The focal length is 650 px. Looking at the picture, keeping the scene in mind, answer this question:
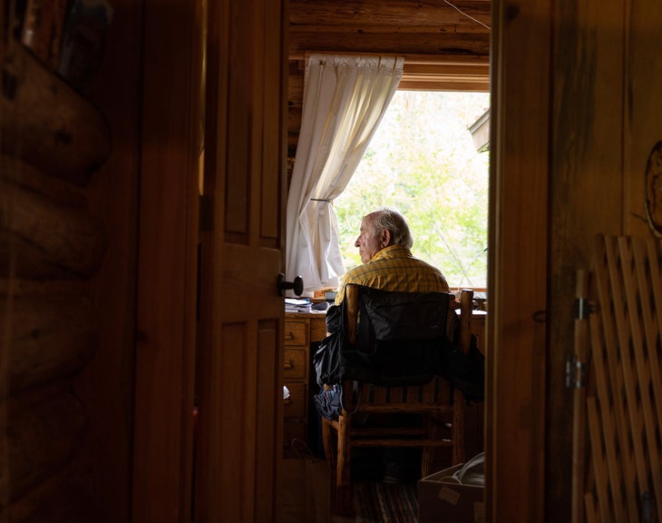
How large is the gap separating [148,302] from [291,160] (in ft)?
9.23

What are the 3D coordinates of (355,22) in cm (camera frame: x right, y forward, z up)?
(15, 405, 149)

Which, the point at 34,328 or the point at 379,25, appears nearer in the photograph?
the point at 34,328

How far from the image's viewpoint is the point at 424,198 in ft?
17.1

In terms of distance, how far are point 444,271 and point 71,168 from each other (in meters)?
4.02

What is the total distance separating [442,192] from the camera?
205 inches

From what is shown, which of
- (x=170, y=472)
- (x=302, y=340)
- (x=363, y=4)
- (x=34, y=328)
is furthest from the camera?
(x=363, y=4)

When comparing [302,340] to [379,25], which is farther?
[379,25]

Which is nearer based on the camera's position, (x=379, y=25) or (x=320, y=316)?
(x=320, y=316)

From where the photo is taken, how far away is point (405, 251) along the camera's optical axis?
314 cm

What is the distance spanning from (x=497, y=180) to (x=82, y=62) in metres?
0.96

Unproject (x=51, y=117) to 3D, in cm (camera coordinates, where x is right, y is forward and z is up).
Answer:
(-49, 113, 25)

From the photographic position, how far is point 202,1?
4.99 ft

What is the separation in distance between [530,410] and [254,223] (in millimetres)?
844

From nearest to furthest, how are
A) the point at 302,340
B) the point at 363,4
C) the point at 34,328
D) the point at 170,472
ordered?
the point at 34,328 → the point at 170,472 → the point at 302,340 → the point at 363,4

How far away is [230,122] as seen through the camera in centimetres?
158

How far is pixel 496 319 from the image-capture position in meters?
1.57

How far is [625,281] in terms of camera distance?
151cm

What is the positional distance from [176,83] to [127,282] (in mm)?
442

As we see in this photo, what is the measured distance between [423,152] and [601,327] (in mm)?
3788

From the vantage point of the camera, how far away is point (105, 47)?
1.40 m

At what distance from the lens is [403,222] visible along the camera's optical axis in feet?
11.1

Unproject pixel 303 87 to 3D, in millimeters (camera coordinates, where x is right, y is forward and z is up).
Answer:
(-174, 4090, 1093)
